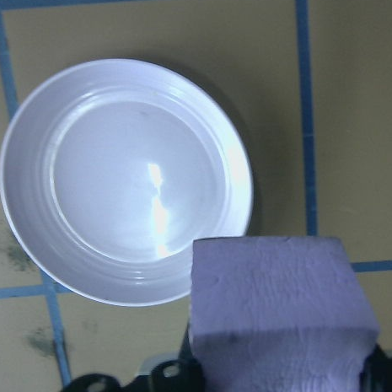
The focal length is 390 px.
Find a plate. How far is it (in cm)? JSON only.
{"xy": [124, 177], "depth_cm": 32.6}
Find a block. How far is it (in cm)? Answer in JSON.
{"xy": [277, 308], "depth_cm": 12.4}
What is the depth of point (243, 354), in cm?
11.8
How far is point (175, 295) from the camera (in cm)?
32.7
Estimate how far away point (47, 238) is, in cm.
31.5
